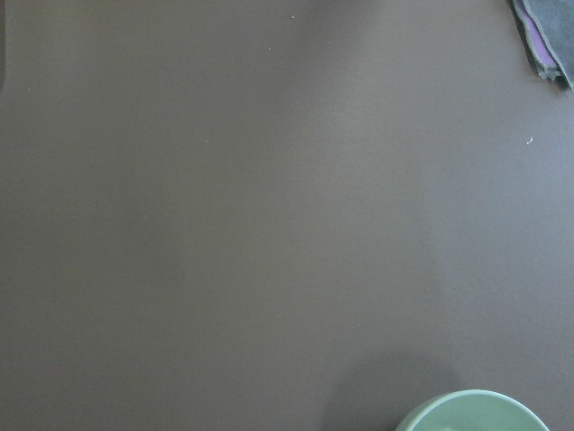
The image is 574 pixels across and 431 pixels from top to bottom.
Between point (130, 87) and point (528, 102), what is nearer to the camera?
point (130, 87)

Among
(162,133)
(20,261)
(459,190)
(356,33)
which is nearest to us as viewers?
(20,261)

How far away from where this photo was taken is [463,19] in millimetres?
447

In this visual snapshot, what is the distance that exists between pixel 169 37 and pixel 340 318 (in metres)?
0.291

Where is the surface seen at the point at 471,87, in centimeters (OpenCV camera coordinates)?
(18.7, -13.0, 42.5)

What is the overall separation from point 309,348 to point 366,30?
1.019ft

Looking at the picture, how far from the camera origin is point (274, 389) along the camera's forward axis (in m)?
0.320

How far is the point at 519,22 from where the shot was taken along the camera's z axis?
1.507 feet

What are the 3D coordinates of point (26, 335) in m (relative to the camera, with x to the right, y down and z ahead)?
(-0.188, 0.087, 0.302)

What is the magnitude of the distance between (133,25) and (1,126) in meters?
0.142

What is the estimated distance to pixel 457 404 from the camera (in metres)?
0.297

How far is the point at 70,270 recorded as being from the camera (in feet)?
1.044

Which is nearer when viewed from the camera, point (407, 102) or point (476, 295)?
point (476, 295)

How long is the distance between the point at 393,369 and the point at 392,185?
0.158 m

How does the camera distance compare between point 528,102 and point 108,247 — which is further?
point 528,102

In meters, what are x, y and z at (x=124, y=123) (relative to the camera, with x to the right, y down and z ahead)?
(-0.137, -0.078, 0.355)

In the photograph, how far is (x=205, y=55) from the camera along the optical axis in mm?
385

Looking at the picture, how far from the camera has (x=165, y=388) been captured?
0.308 meters

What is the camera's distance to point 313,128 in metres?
0.383

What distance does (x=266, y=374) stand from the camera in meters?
0.322

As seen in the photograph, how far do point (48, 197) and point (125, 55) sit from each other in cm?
14.1

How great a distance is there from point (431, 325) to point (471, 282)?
0.055 metres

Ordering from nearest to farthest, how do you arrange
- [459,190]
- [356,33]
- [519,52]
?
[459,190], [356,33], [519,52]
